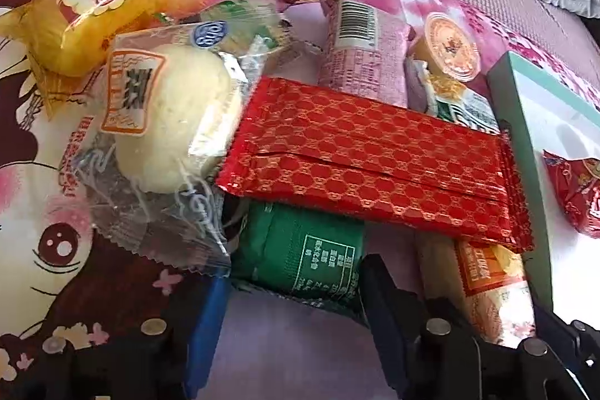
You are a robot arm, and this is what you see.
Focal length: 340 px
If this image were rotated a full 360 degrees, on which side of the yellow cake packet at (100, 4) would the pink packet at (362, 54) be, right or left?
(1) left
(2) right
(2) right
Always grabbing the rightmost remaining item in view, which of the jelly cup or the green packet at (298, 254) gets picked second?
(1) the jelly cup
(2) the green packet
(2) the green packet
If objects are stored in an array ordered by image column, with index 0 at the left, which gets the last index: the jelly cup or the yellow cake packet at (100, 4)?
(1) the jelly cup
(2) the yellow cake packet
(1) the jelly cup
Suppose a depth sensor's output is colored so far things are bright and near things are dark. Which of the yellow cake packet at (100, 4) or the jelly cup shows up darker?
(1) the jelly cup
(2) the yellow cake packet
(2) the yellow cake packet
